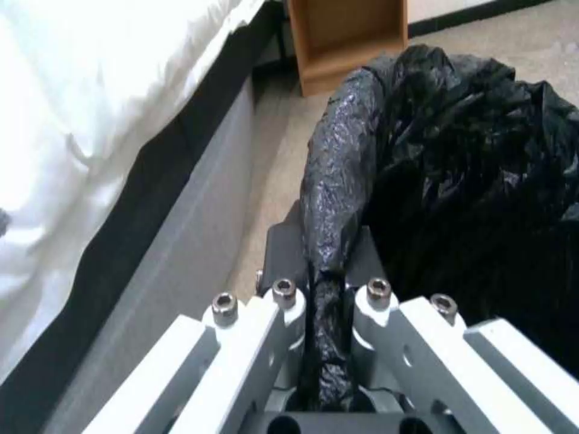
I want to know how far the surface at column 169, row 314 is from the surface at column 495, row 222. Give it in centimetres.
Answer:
43.2 cm
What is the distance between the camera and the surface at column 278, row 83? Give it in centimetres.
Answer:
134.2 cm
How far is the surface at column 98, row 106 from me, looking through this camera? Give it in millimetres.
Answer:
310 mm
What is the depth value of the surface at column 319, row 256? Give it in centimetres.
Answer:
9.9 cm
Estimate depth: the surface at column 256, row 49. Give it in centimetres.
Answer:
95.2 cm
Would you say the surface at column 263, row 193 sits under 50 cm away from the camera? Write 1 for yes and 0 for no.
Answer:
0
